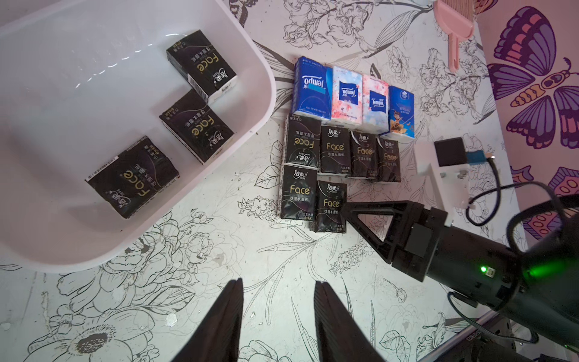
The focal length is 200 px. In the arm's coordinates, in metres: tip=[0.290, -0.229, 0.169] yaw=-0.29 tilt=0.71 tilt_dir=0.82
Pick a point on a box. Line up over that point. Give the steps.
Box: pixel (200, 63)
Spot straight below the gripper: (232, 244)
Offset right in the image ≈ -0.046 m
Offset up in the image ≈ 0.187 m
Image right, in the arm's axes = (cos(yaw), sin(yaw)) = (cos(-0.29), sin(-0.29)) = (0.958, -0.286)
Image up, in the arm's axes = (-sin(yaw), cos(yaw)) = (0.286, 0.958)
Move = offset right · image right + offset up · image up = -0.046 · (0.958, -0.286) + 0.187 · (0.286, 0.958) = (0.009, 0.192) m
Goal = tip + move = (0.290, -0.229) + (0.009, 0.192) = (0.299, -0.037) m
Distance to move = √(0.009² + 0.192²) = 0.192 m
Lined up before the move (within 0.02 m)? 0.192 ≥ 0.02, so no
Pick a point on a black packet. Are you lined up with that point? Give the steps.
Black packet: pixel (139, 172)
Spot straight below the gripper: (232, 244)
Offset right in the image ≈ -0.093 m
Offset up in the image ≈ 0.070 m
Image right, in the arm's axes = (cos(yaw), sin(yaw)) = (cos(-0.29), sin(-0.29)) = (0.958, -0.286)
Image up, in the arm's axes = (-sin(yaw), cos(yaw)) = (0.286, 0.958)
Move = offset right · image right + offset up · image up = -0.093 · (0.958, -0.286) + 0.070 · (0.286, 0.958) = (-0.069, 0.094) m
Goal = tip + move = (0.290, -0.229) + (-0.069, 0.094) = (0.221, -0.135) m
Distance to move = √((-0.069)² + 0.094²) = 0.117 m
Lined up (within 0.02 m)? 0.117 ≥ 0.02, so no
